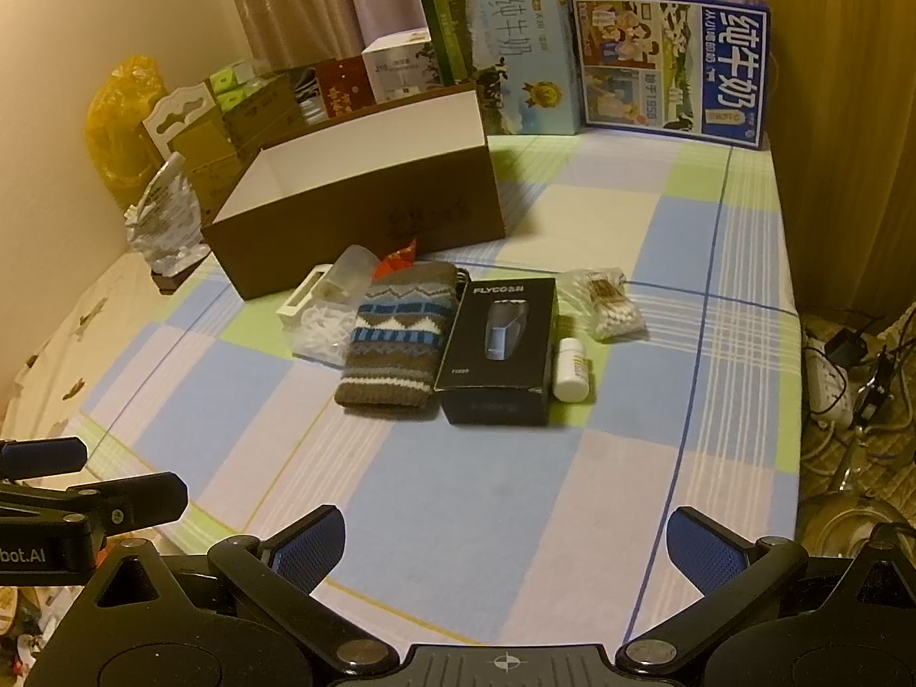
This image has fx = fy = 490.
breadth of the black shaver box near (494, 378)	8.2 centimetres.
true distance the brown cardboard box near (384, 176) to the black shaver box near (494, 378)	25.9 centimetres.
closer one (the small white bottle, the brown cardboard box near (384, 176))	The small white bottle.
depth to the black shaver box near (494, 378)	34.7 centimetres.
